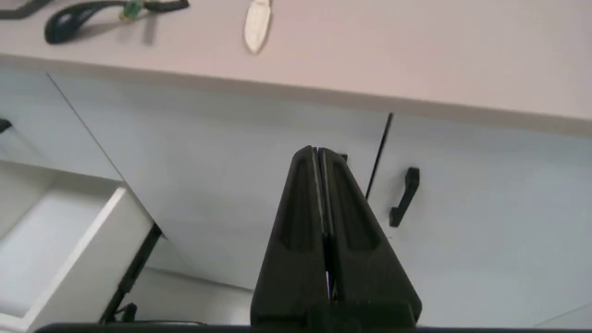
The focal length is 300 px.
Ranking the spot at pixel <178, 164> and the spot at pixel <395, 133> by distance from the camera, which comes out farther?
spot at pixel <178, 164>

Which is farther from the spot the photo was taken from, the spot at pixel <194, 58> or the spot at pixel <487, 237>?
spot at pixel <487, 237>

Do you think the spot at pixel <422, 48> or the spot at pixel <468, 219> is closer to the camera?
spot at pixel <422, 48>

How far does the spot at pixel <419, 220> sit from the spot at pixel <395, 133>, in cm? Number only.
18.8

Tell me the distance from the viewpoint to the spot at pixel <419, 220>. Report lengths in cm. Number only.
45.5

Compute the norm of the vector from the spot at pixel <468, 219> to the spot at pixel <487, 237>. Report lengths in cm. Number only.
6.1

